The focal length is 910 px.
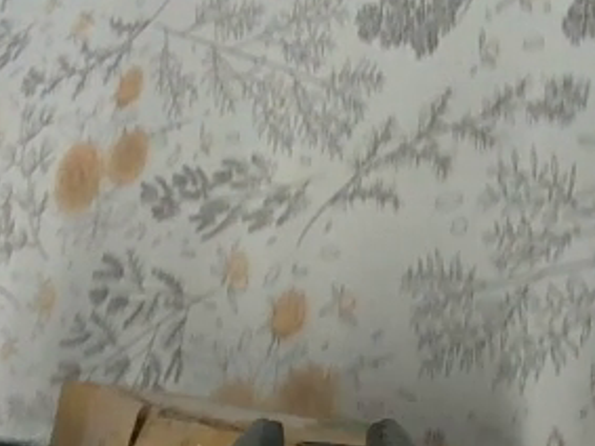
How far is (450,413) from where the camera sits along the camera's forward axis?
0.314m

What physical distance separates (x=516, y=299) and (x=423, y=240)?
4.6 cm

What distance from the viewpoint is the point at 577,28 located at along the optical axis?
1.058 feet

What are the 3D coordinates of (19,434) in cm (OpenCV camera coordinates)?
(-14.6, 11.2, 47.4)

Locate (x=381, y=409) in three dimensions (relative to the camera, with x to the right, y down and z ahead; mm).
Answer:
(31, 69, 332)

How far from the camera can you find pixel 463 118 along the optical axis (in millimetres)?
343

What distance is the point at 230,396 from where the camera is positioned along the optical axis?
0.383 meters

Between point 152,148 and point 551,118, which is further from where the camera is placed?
point 152,148

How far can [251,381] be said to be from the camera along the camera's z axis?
0.377 meters

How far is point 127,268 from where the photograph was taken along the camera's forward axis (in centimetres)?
44.8

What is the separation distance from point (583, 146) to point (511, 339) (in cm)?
7.0

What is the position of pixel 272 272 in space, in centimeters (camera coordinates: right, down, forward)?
(-1.0, 2.2, 38.6)

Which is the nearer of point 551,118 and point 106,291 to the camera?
point 551,118

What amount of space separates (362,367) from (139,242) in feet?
0.496

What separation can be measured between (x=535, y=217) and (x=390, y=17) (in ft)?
0.371

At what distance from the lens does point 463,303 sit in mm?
322

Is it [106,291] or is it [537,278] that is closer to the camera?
[537,278]

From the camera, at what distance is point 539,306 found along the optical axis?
303mm

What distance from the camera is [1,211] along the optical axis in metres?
0.534

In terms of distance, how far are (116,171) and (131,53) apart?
0.064 meters

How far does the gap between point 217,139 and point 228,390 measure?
11.7 centimetres
